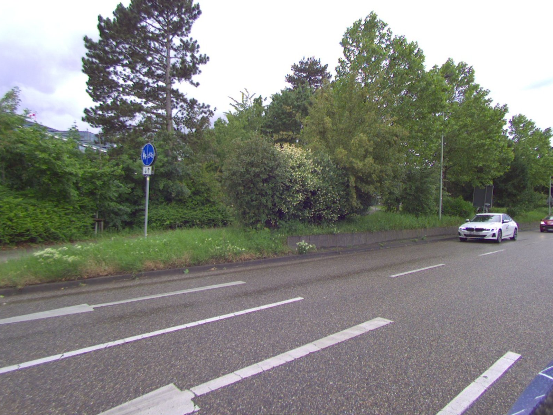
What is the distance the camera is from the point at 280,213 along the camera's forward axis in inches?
511

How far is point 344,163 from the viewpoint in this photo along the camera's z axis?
43.9 feet

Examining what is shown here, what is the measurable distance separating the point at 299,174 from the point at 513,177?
1078 inches

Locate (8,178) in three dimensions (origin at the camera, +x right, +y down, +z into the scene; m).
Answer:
(-9.23, -0.95, 11.77)

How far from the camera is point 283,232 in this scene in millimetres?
11555

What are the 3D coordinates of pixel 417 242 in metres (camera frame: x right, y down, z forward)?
(6.60, 1.57, 16.13)

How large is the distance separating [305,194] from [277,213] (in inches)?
49.6

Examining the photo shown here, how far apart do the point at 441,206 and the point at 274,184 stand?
12627mm

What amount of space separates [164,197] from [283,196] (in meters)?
9.08

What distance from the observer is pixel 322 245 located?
40.2 ft

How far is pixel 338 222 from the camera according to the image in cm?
1412

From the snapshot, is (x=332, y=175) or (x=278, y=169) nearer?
(x=278, y=169)

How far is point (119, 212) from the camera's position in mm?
16604

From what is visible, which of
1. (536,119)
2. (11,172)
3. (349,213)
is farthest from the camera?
(536,119)

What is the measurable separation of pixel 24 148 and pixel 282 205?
8.93m

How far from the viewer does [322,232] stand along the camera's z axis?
1239 cm

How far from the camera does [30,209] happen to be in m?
11.4

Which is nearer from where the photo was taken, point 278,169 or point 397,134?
point 278,169

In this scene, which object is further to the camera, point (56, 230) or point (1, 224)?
point (56, 230)

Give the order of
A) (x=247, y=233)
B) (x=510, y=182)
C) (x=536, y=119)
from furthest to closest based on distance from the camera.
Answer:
(x=536, y=119) > (x=510, y=182) > (x=247, y=233)

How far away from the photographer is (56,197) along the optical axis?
41.4ft

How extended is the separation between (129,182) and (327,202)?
415 inches

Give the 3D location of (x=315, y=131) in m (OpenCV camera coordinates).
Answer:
(1.75, -3.29, 15.54)
